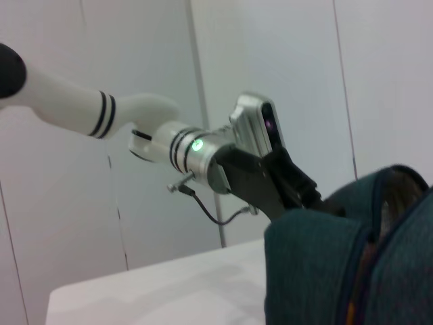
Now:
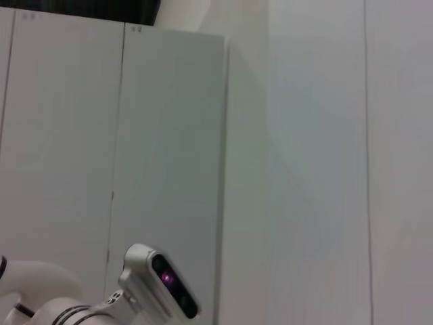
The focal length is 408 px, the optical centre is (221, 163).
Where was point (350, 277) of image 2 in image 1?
[330, 114]
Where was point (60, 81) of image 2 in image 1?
out of view
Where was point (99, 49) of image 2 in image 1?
out of view
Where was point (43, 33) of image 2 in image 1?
out of view
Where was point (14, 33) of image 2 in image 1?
out of view
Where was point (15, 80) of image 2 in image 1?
out of view
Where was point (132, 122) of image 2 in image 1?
[103, 27]
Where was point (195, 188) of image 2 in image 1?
[176, 82]
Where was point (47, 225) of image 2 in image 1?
[47, 139]
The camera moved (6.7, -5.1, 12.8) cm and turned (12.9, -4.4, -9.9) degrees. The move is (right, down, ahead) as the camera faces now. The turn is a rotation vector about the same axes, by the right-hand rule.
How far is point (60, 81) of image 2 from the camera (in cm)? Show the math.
Match in image 1: out of view, so can't triangulate
Estimated depth ≈ 135.5 cm
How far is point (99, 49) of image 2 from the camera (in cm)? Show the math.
Match in image 1: out of view, so can't triangulate
Estimated depth ≈ 137.0 cm
